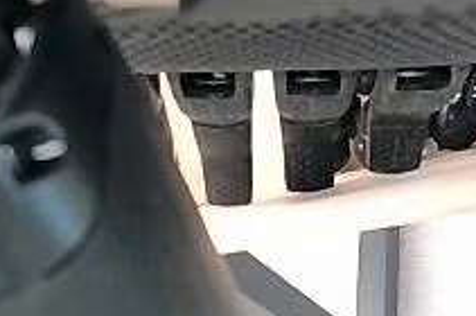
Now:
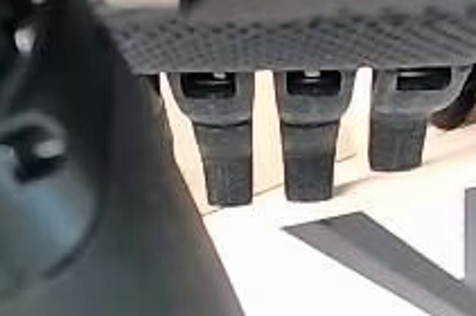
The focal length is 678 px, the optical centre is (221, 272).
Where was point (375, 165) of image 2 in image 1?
on the gripper
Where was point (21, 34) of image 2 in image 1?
on the gripper
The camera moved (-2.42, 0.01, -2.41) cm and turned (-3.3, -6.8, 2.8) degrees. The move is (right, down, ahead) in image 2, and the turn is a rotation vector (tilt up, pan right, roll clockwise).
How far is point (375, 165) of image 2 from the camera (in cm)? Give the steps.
Match in image 1: it moves with the camera, so can't triangulate
Estimated depth ≈ 15.1 cm
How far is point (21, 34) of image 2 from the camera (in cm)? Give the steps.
Match in image 1: it moves with the camera, so can't triangulate
Estimated depth ≈ 4.9 cm
